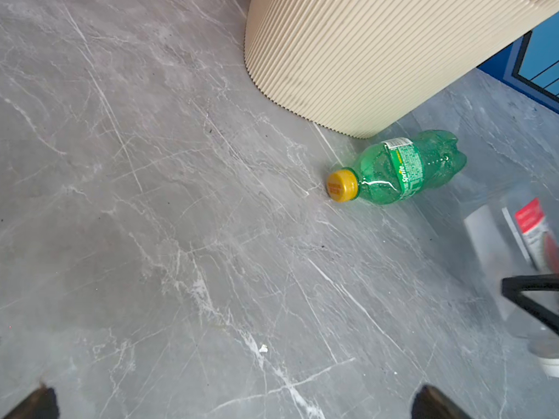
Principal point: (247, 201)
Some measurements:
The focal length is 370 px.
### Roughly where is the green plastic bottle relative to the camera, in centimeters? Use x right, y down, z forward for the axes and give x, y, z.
(16.6, -3.0, 37.3)

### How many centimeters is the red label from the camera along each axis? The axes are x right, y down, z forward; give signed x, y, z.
(25.1, 1.5, 31.6)

